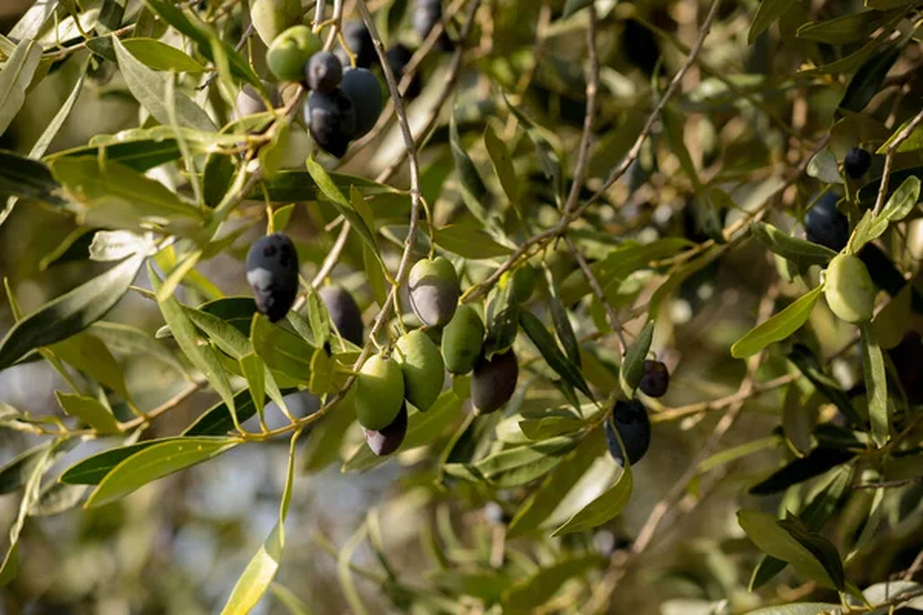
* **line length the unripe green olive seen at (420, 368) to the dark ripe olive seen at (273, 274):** 4.9 centimeters
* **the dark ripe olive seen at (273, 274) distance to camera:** 41.3 centimeters
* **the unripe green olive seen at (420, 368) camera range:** 43.2 centimeters
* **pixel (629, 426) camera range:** 49.6 centimeters
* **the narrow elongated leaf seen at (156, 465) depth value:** 43.7 centimeters
